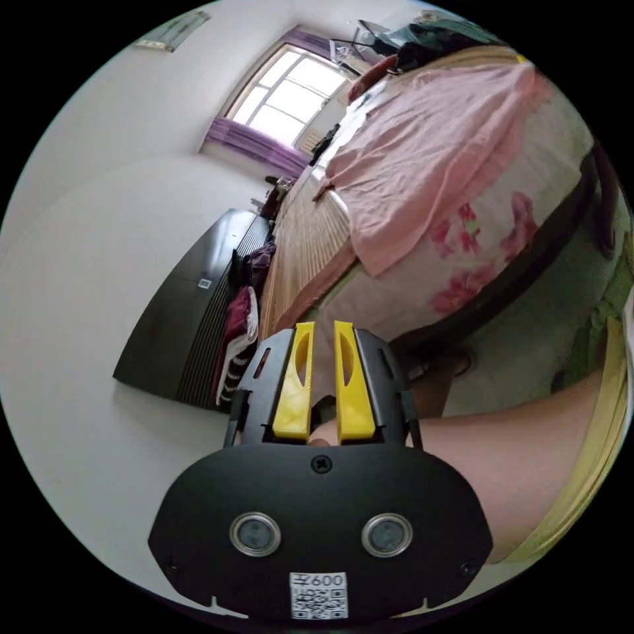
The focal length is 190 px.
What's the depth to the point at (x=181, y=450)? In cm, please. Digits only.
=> 82.0
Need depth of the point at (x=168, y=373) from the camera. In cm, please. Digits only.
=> 93.8
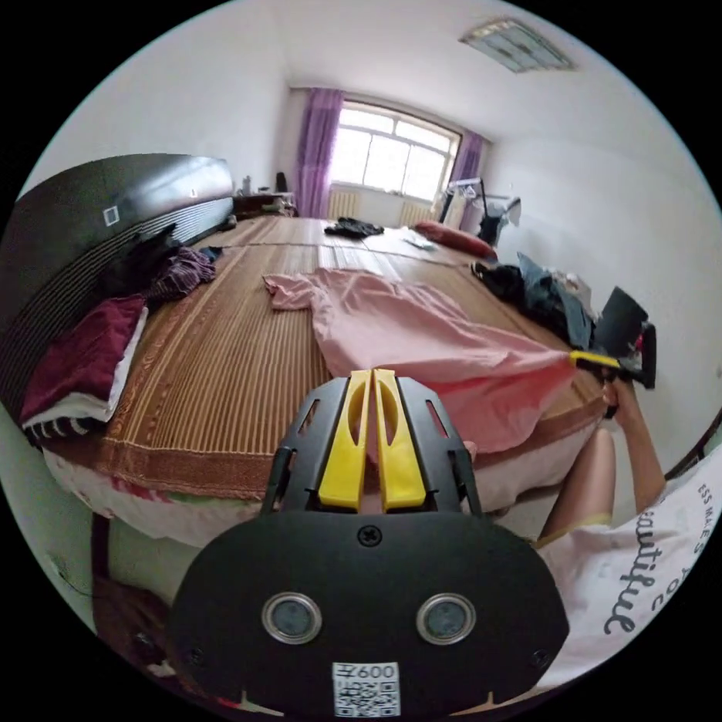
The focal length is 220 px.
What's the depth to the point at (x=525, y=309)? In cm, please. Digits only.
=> 110.0
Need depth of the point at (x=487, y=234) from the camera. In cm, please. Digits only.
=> 316.7
